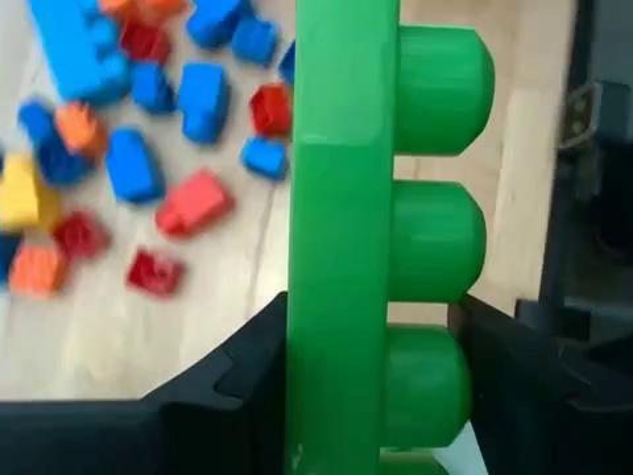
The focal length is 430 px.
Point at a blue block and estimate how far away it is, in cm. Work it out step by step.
Position in the image: (79, 33)
Edge pixels: (48, 59), (119, 34)
Apparent size = √((119 − 48)² + (59 − 34)²) = 75 px
Physical size ≈ 5.8 cm
Distance = focal length × physical size / apparent size = 430 × 5.8 / 75 = 33.3 cm
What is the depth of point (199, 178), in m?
0.321
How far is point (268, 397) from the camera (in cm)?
6.9
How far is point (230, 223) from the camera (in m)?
0.349
